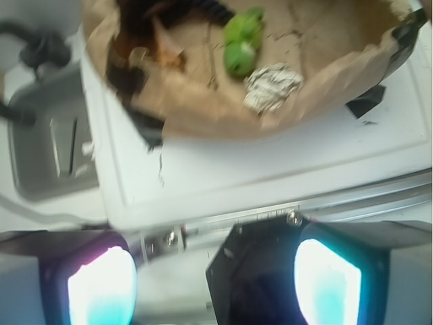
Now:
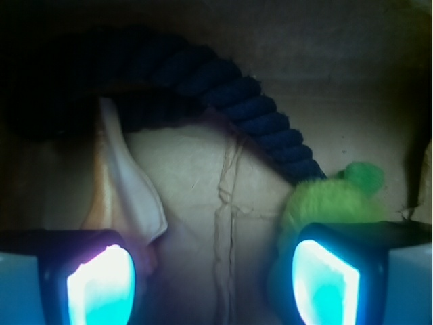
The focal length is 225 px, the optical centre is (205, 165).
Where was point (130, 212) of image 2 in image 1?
[170, 49]
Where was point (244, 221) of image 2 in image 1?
[215, 50]
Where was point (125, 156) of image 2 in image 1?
[164, 34]
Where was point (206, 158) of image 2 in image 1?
[196, 32]
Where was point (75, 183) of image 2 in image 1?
[148, 56]
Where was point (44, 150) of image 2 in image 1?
[134, 47]
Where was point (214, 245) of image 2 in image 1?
[205, 62]
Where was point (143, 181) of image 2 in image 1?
[172, 41]
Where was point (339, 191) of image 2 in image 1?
[237, 17]
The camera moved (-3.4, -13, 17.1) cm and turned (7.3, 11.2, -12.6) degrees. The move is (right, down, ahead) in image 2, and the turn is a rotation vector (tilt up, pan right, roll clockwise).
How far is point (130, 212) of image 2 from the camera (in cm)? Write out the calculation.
In image 1: (170, 49)
Lens distortion: small
Corrected for the turn = (170, 49) rotated by (-7.3, -11.2, 12.6) degrees = (150, 70)
Disparity in y = 70 - 212 = -142 px
Pixels from centre = 70 - 165 = -95 px
Depth = (focal length * move down - pixels from centre * move ahead) / disparity = (225 * (-13) - (-95) * 17.1) / (-142) = (-2925 - (-1624.5)) / (-142) = -1300.5 / (-142) = 9.2 cm
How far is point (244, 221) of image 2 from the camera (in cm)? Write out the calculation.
In image 1: (215, 50)
Lens distortion: small
Corrected for the turn = (215, 50) rotated by (-7.3, -11.2, 12.6) degrees = (192, 84)
Disparity in y = 84 - 221 = -137 px
Pixels from centre = 84 - 165 = -81 px
Depth = (focal length * move down - pixels from centre * move ahead) / disparity = (225 * (-13) - (-81) * 17.1) / (-137) = (-2925 - (-1385.1)) / (-137) = -1539.9 / (-137) = 11.2 cm
